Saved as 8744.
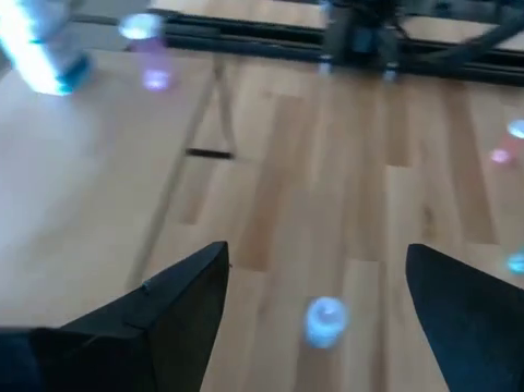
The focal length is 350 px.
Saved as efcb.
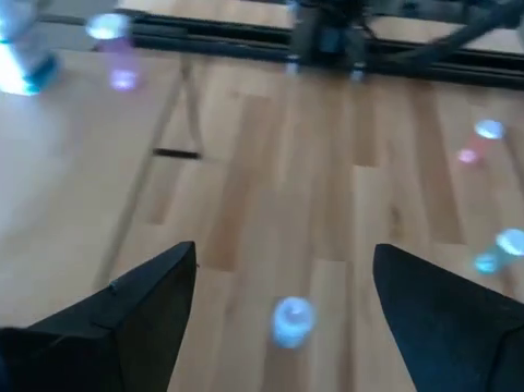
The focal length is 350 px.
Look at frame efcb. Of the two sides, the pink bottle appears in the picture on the right.
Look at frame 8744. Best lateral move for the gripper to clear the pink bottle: left.
